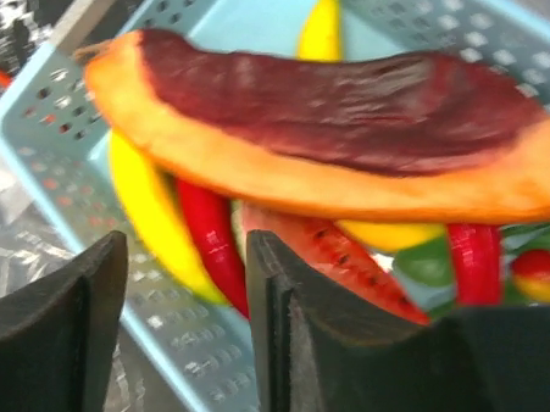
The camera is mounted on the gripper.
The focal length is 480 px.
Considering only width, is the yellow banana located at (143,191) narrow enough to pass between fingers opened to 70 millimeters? Yes
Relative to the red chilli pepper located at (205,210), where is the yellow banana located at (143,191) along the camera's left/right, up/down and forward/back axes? 37 millimeters to the left, 10 millimeters up, 24 millimeters forward
